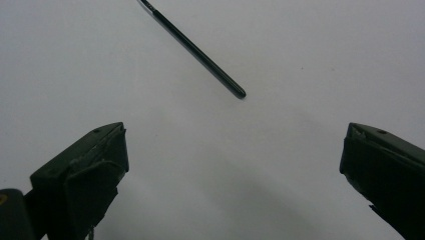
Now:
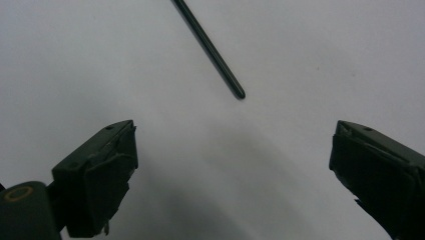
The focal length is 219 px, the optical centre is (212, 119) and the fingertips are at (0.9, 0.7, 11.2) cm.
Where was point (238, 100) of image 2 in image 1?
[239, 99]
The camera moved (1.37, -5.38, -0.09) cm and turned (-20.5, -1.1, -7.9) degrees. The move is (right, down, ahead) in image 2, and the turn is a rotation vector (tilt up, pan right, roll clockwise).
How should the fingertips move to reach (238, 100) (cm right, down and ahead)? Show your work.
In image 1: (239, 99)
Lens distortion: small
Without the rotation = (239, 99) rotated by (20.5, 1.1, 7.9) degrees = (255, 18)
Disparity in y = 18 - 100 = -82 px
Pixels from centre = 18 - 119 = -101 px
Depth = (focal length * move down - pixels from centre * move ahead) / disparity = (219 * (-5.38) - (-101) * (-0.09)) / (-82) = (-1178.22 - 9.09) / (-82) = -1187.31 / (-82) = 14.5 cm
Right of the camera = (x - centre x) * depth / focal length = (238 - 212) * 14.5 / 219 = 1.7 cm
Down from the camera = (y - centre y) * depth / focal length = (100 - 119) * 14.5 / 219 = -1.3 cm
From the fingertips = (right, down, depth) - fingertips = (1.7, -1.3, 14.5) - (0.9, 0.7, 11.2) = (0.8, -2.0, 3.3) cm
Would the fingertips close on that exact spot? no
